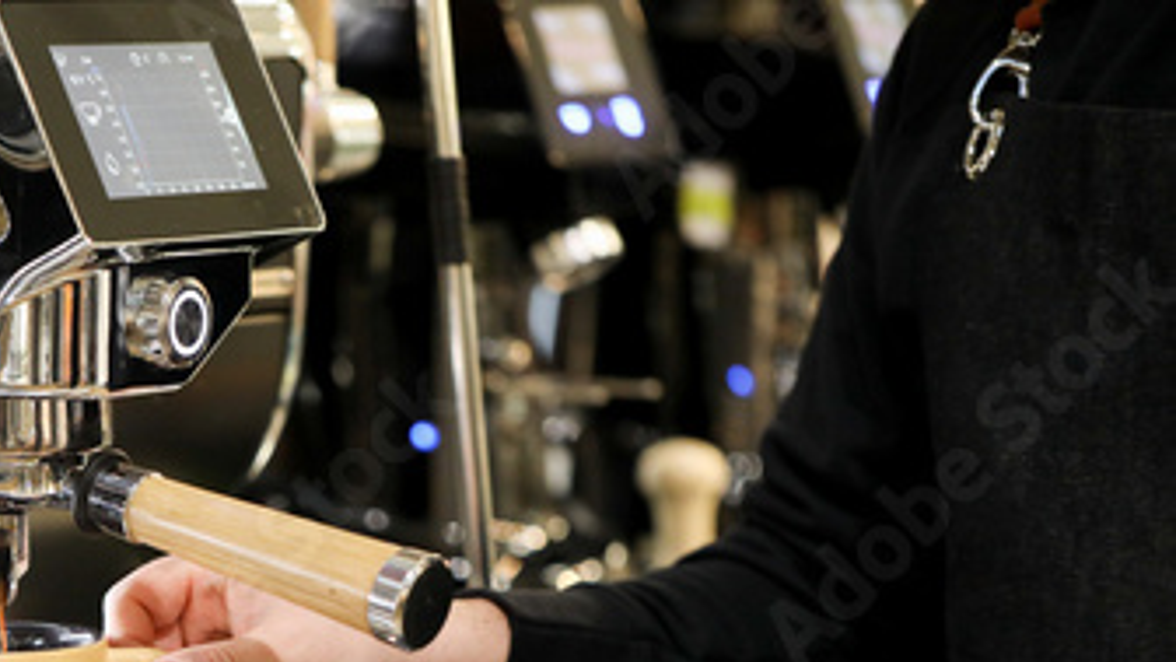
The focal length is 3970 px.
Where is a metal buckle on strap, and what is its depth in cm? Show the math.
Location: (995, 117)
Edge pixels: (967, 176), (1023, 33)
Apparent size = √((1023 - 967)² + (176 - 33)²) = 154 px
True size ≈ 6.9 cm
Depth = focal length × true size / apparent size = 3970 × 6.9 / 154 = 177.9 cm
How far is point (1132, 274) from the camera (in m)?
1.703
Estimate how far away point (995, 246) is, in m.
1.758
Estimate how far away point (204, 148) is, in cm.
154.9
